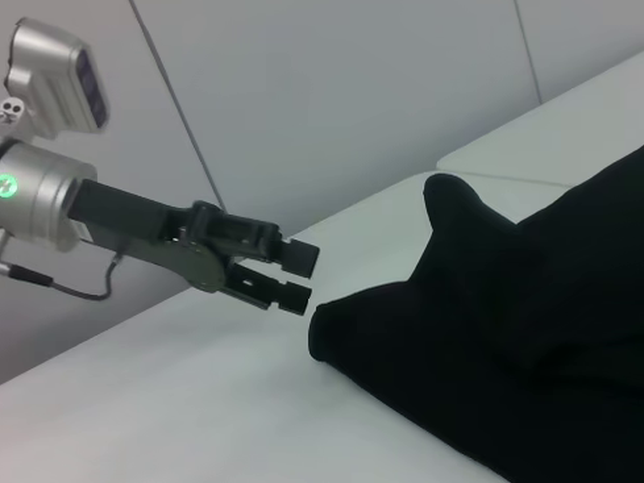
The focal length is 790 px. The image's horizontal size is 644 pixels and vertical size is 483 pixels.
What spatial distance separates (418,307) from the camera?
519 mm

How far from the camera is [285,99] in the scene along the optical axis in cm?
83.1

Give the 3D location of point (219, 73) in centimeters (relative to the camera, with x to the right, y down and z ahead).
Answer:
(-10.1, -16.7, 80.2)

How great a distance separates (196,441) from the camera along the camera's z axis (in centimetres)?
48.7

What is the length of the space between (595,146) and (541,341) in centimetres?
33.0

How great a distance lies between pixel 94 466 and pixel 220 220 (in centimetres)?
17.8

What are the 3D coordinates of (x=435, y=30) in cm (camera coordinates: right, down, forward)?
(12.4, -23.0, 87.6)

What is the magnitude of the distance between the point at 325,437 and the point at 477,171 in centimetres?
40.4

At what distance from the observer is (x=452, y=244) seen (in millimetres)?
510

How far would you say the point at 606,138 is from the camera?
0.72 metres

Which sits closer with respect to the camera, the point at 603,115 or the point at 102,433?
the point at 102,433

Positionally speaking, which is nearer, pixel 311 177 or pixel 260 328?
pixel 260 328

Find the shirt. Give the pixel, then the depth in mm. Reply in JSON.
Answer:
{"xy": [561, 337], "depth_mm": 434}

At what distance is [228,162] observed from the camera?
824 mm

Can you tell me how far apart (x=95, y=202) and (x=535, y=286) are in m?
0.27

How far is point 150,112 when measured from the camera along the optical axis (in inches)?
30.95

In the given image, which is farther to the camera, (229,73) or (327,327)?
(229,73)

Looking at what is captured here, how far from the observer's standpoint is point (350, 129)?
0.86 meters
